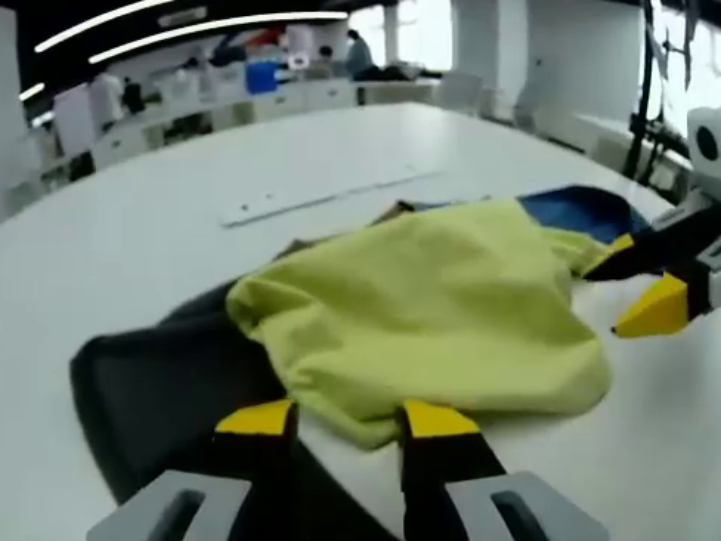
Is the spot at pixel column 559, row 105 more in the foreground than the spot at pixel column 421, row 45? Return a boolean.
Answer: true
Say how far the spot at pixel column 421, row 45 is from the spot at pixel column 380, row 22. I need it in m. Number only.
Answer: 1.04
Now find how far the spot at pixel column 350, row 311 is from the spot at pixel column 523, row 48. I need it in m. Number only.
Answer: 4.76
Which one is more in the foreground, the spot at pixel column 350, row 311 or the spot at pixel column 433, row 22?
Answer: spot at pixel column 350, row 311
Find the distance between the spot at pixel column 469, row 200 and the camera. I need it in m. Number only.
Answer: 0.33
Which is more close to camera, the spot at pixel column 380, row 22 or the spot at pixel column 523, row 48?
Answer: spot at pixel column 523, row 48
Please estimate how far the spot at pixel column 433, row 22 lies from the spot at pixel column 469, row 200. I need it in m. Number only.
Answer: 5.40
